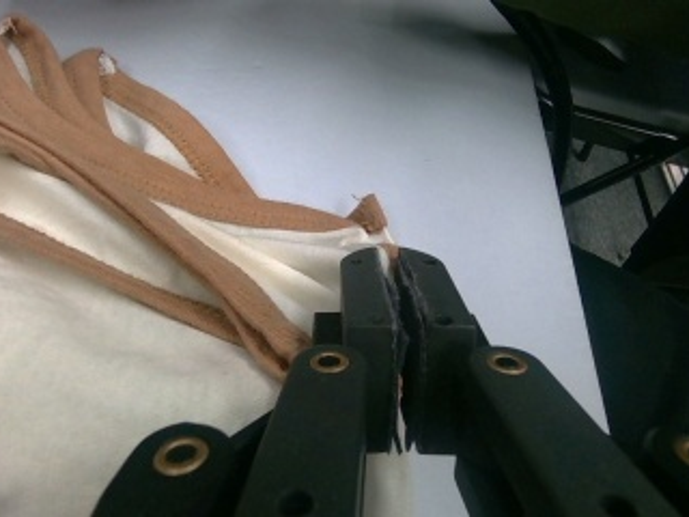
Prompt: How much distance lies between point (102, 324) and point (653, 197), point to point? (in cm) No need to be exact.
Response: Estimated: 119cm.

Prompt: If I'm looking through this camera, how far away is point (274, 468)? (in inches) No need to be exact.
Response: Depth: 2in.

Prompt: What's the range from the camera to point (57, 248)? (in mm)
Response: Maybe 112mm.

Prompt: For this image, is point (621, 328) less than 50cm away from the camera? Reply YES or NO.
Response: YES

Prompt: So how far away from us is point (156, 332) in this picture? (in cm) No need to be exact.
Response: I'd say 11cm.

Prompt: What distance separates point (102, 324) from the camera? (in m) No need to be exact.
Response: It's 0.11m away.

